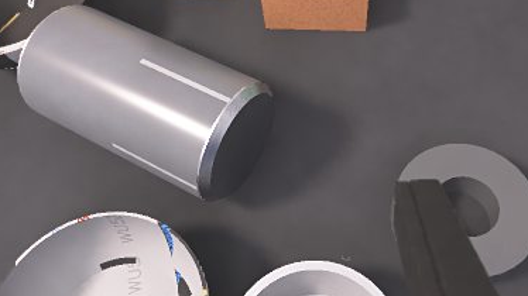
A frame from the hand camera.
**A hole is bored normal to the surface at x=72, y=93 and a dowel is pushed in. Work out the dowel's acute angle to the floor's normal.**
46°.

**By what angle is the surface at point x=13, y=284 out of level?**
83°.

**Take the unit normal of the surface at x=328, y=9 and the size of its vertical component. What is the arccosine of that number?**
90°.

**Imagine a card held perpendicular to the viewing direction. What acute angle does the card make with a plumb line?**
60°.

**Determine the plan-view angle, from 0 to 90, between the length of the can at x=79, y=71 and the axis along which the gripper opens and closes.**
30°.

